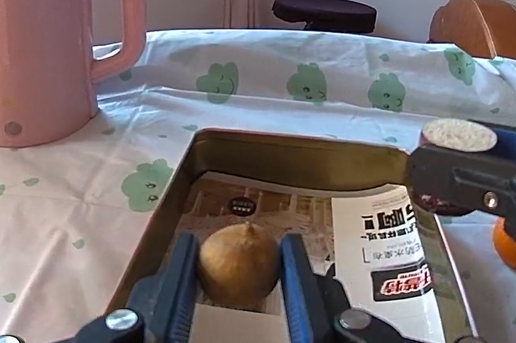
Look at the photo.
> Photographed from the same distance, which would take up more pixels in the image, the pink kettle or the round tan-brown fruit at (236,270)?
(A) the pink kettle
(B) the round tan-brown fruit
A
> Advising a photographer using on-camera flash on two matching objects: which risks being overexposed, the round tan-brown fruit at (236,270) or the pink kettle?
(A) the pink kettle
(B) the round tan-brown fruit
B
> The arm must reach the round tan-brown fruit at (236,270), starting from the pink kettle; which direction across the image is that, right or left?
(A) right
(B) left
A
> Should a planner that only sees the left half of the picture be able to grasp the pink kettle?
(A) yes
(B) no
A
> In a depth image where larger numbers mean farther from the camera, which would have the larger value, the round tan-brown fruit at (236,270) or the pink kettle?
(A) the pink kettle
(B) the round tan-brown fruit
A
> Which one is the better candidate to be covered up by placing the other over it, the round tan-brown fruit at (236,270) or the pink kettle?
(A) the pink kettle
(B) the round tan-brown fruit
B
